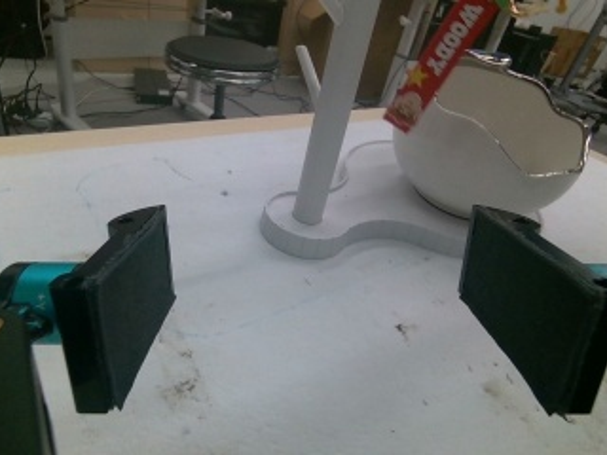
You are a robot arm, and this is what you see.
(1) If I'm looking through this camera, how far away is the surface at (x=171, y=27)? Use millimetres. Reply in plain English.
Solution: From the viewpoint of this photo, the surface at (x=171, y=27) is 1754 millimetres away.
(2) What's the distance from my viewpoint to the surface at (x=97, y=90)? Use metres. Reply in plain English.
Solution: The z-distance from the camera to the surface at (x=97, y=90) is 1.939 metres.
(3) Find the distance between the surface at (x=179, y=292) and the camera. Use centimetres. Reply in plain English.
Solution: The z-distance from the camera to the surface at (x=179, y=292) is 21.2 centimetres.
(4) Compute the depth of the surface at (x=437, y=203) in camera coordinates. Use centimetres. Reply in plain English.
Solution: Relative to the camera, the surface at (x=437, y=203) sits at a depth of 31.2 centimetres.
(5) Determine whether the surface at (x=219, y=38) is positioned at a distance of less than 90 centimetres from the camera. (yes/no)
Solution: no
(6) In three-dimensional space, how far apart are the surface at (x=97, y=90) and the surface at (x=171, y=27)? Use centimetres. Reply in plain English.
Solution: In the real scene, the surface at (x=97, y=90) and the surface at (x=171, y=27) are separated by 51.0 centimetres, point to point.
